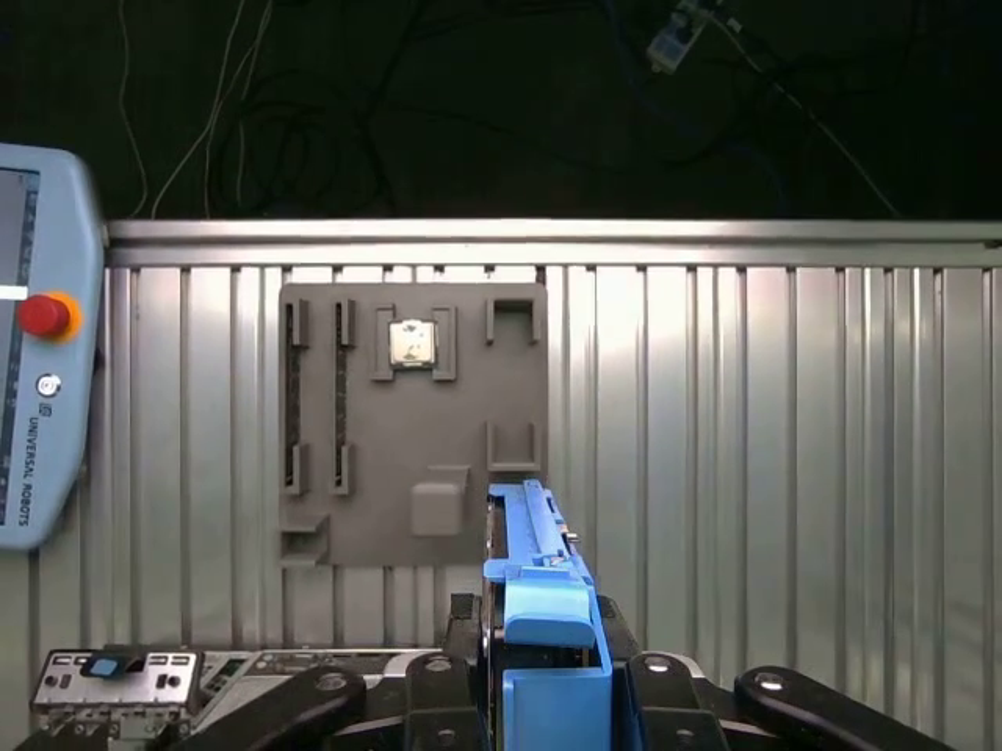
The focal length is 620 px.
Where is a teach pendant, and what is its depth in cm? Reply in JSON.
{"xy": [32, 346], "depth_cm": 44.7}
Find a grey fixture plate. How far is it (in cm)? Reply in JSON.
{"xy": [415, 413], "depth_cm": 47.7}
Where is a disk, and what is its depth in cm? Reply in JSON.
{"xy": [536, 587], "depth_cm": 12.8}
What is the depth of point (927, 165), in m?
1.344
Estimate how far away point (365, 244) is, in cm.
48.9
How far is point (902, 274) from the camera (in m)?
0.494
